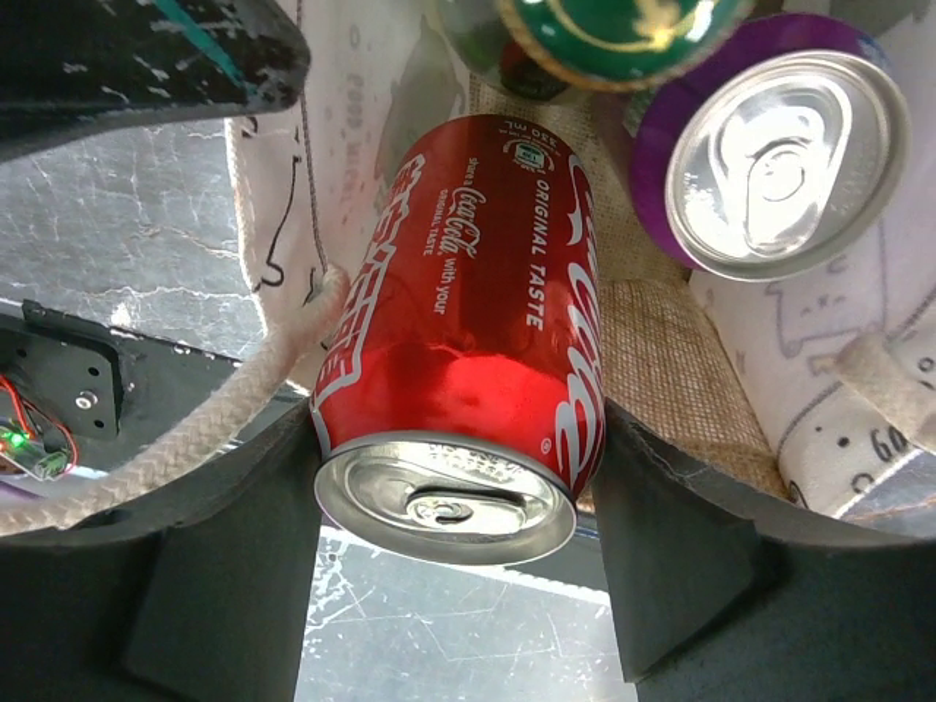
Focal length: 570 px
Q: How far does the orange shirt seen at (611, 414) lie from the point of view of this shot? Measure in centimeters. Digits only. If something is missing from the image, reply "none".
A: none
Q: Locate the red Coca-Cola can and estimate the distance from the camera (centimeters). If something is missing from the image, reply "none".
A: (468, 322), 10.7 cm
